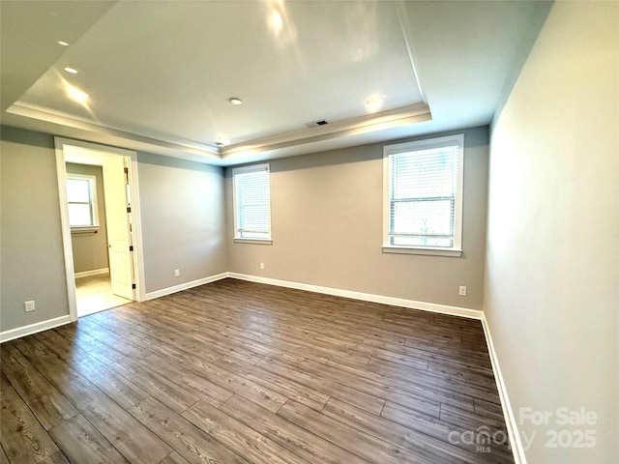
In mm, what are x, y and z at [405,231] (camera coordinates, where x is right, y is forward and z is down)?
(1404, 3730, -7)

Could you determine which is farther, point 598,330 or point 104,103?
point 104,103

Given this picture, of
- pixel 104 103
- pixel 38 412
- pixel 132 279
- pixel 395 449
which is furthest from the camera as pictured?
pixel 132 279

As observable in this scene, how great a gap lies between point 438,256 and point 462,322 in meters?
0.87

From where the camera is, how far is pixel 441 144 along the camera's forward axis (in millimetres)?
3375

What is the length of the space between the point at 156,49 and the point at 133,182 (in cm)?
284

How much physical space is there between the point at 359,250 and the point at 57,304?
425cm

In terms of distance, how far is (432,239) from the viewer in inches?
140

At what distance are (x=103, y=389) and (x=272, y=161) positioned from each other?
3954 millimetres

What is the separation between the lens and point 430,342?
274 cm

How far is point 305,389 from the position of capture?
81.2 inches

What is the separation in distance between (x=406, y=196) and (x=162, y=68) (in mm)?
3148

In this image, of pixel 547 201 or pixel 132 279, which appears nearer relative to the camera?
pixel 547 201

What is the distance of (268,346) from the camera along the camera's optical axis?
9.07 ft

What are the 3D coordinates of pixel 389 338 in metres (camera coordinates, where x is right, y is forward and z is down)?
(0.89, 2.85, 1.19)

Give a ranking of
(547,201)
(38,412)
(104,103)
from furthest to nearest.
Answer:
(104,103)
(38,412)
(547,201)

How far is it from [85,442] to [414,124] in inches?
157

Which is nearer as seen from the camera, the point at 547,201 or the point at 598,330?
the point at 598,330

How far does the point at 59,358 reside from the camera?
2594mm

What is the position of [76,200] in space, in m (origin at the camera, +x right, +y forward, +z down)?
(-5.42, 5.96, -0.73)

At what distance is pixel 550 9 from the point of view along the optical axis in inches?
46.7

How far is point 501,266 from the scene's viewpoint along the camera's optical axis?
2.11m

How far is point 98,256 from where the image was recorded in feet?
20.6
